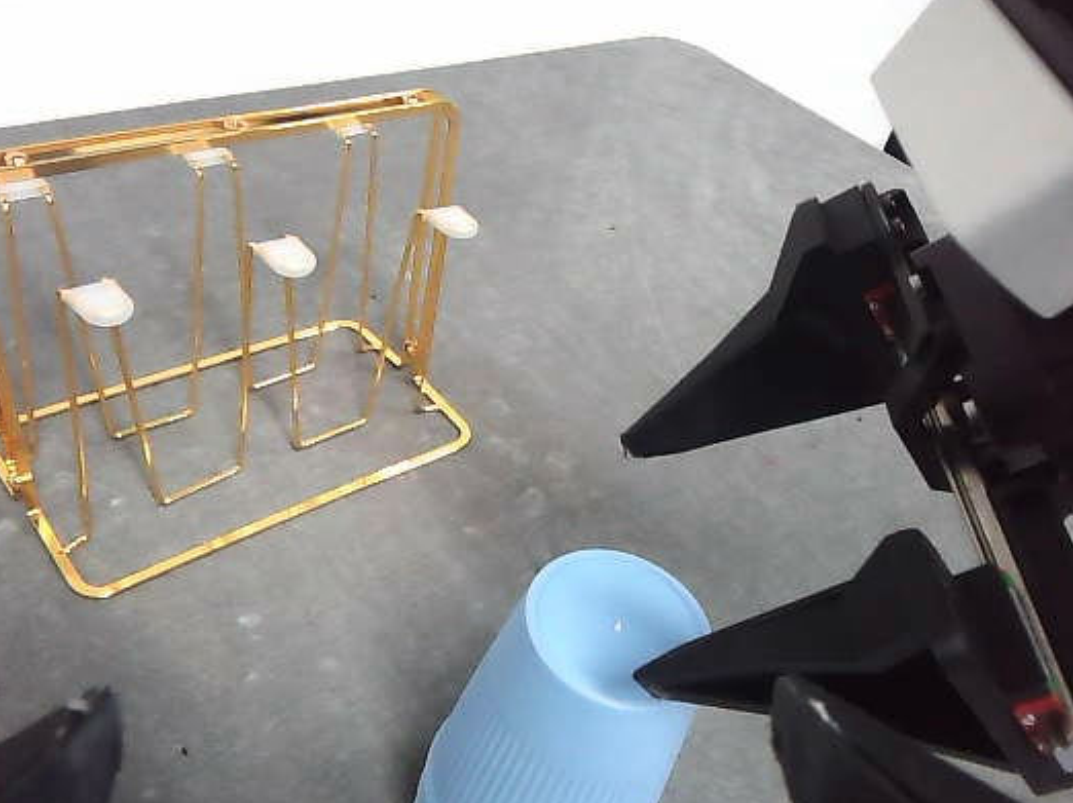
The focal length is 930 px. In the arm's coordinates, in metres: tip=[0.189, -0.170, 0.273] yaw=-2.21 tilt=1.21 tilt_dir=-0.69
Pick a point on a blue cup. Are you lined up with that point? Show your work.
Blue cup: at (549, 760)
Where the gripper would land if it went straight down: below the picture
Offset right in the picture ≈ 0.048 m
Offset up in the picture ≈ 0.084 m
Picture right, in the arm's axes = (cos(yaw), sin(yaw)) = (cos(-2.21), sin(-2.21)) = (-0.597, -0.803)
Picture up, in the arm's axes = (-sin(yaw), cos(yaw)) = (0.803, -0.597)
Move = offset right · picture right + offset up · picture up = 0.048 · (-0.597, -0.803) + 0.084 · (0.803, -0.597) = (0.039, -0.089) m
Target = tip + move = (0.189, -0.170) + (0.039, -0.089) = (0.228, -0.259) m
Length of the move = √(0.039² + (-0.089)²) = 0.097 m
Lined up (within 0.02 m)? 0.097 ≥ 0.02, so no
